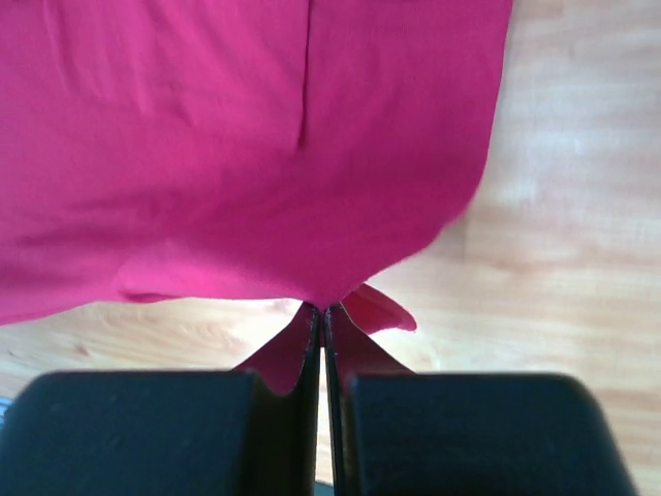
[request] How far off is the surface at [305, 373] from whoever took this picture? (Unit: inches) Number only.
[reply] 3.0
[request] How much distance separates the camera from the surface at [570, 61]? (Unit: inches) Number only.
[reply] 7.0
[request] Estimate the real-world distance between the surface at [250, 173] and the surface at [570, 61]. (Unit: inches) Number only.
[reply] 6.9
[request] Is the surface at [455, 291] nearer to the point the photo was taken from than the surface at [626, 154]? Return a boolean.
[reply] false
[request] What's the distance to the surface at [250, 173] from the camera position? (Unit: inches) Number only.
[reply] 9.6
[request] Estimate how far from the lens the surface at [21, 84] is. (Unit: inches) Number only.
[reply] 11.1
